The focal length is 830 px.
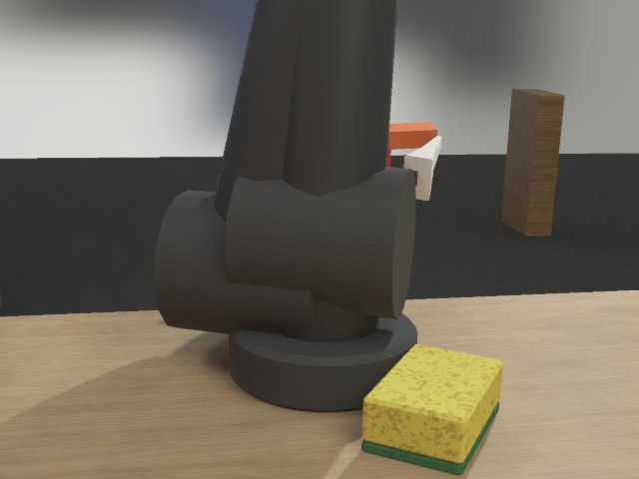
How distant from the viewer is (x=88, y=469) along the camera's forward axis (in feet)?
1.379

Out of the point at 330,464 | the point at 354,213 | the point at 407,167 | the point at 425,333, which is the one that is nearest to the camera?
the point at 330,464

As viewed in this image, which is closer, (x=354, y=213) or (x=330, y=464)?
(x=330, y=464)

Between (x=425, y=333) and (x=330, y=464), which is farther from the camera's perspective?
(x=425, y=333)

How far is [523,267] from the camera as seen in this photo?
9.484 ft

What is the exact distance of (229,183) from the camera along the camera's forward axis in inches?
19.79

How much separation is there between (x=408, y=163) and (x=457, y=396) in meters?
0.286

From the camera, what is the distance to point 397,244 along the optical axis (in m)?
0.475

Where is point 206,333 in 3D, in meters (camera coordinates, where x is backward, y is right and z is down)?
(-0.600, -0.082, 0.068)

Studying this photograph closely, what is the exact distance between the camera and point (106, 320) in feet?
2.035

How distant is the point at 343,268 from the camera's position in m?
0.470

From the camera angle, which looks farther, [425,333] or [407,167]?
[407,167]

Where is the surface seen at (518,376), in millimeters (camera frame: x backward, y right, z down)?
(-541, 129, 89)

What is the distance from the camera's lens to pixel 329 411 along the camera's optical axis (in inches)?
19.07

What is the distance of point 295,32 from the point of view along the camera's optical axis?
471 millimetres

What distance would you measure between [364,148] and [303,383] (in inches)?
5.51

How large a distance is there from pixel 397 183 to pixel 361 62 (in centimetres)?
7.1

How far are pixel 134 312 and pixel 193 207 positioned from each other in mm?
155

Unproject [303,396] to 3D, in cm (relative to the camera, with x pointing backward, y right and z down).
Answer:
(-48.0, -0.9, 9.1)

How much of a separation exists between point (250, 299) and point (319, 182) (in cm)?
8.3

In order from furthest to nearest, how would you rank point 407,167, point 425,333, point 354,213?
point 407,167
point 425,333
point 354,213

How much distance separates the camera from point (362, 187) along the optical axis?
0.478 metres

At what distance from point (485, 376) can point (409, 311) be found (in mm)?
193
